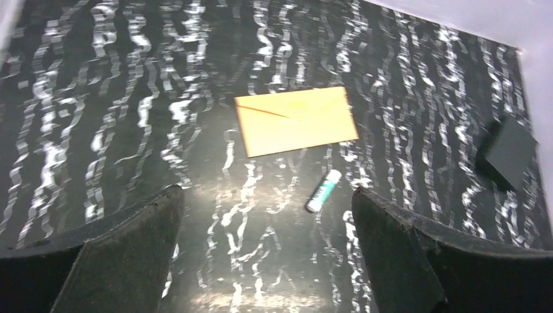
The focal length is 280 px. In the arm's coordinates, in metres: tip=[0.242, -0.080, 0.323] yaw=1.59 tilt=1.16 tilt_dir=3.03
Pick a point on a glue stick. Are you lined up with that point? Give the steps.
Glue stick: at (330, 179)
Where the gripper would land if it went straight down: (210, 220)
Offset right in the image ≈ 0.206 m
Offset up in the image ≈ 0.075 m
Image right, in the arm's axes = (cos(yaw), sin(yaw)) = (cos(1.59), sin(1.59)) = (-0.019, 1.000)
Image up, in the arm's axes = (-sin(yaw), cos(yaw)) = (-1.000, -0.019)
Move = offset right × image right + offset up × image up = 0.206 × (-0.019, 1.000) + 0.075 × (-1.000, -0.019) = (-0.079, 0.205) m
Goal = tip + move = (0.242, -0.080) + (-0.079, 0.205) = (0.163, 0.125) m
Length of the move = √((-0.079)² + 0.205²) = 0.220 m
Lined up (within 0.02 m)? 0.220 ≥ 0.02, so no
